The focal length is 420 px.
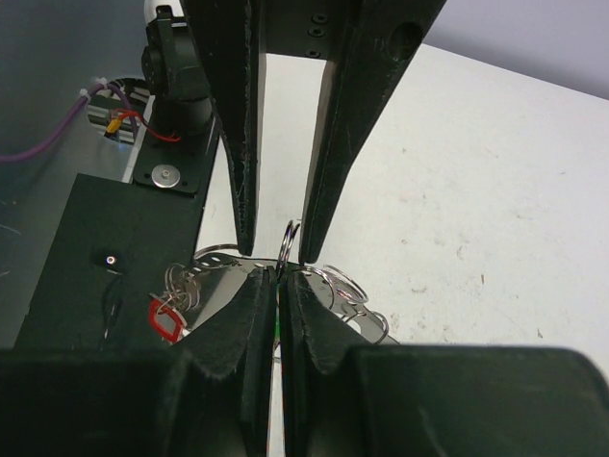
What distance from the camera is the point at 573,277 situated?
1.865 ft

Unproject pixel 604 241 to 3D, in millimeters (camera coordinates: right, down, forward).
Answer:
(432, 18, 615)

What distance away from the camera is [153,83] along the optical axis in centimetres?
38.0

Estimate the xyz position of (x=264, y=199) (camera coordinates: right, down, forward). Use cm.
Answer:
(-4.7, -3.3, 47.8)

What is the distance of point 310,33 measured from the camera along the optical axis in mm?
109

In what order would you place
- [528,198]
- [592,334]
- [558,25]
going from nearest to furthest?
[592,334], [528,198], [558,25]

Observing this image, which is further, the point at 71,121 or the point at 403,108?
the point at 403,108

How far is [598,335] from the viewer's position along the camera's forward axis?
0.54 m

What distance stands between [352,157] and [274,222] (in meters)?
0.35

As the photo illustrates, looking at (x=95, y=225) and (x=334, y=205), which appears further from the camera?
(x=95, y=225)

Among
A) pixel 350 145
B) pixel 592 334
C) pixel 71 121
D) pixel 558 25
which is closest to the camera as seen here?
pixel 350 145

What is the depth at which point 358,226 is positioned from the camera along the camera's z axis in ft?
1.64

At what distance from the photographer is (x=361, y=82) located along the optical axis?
110 millimetres

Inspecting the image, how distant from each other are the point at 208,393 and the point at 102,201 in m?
0.42

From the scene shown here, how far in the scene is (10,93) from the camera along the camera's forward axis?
436mm

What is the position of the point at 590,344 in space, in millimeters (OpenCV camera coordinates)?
(355, 145, 531)

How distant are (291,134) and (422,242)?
21.1 centimetres

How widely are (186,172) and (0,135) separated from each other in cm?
19.3

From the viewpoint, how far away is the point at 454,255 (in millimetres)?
524

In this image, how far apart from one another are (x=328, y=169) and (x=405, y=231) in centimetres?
41.0

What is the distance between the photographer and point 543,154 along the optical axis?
0.65m

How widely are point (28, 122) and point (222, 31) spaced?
433 mm

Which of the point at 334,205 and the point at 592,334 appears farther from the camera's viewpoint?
the point at 592,334
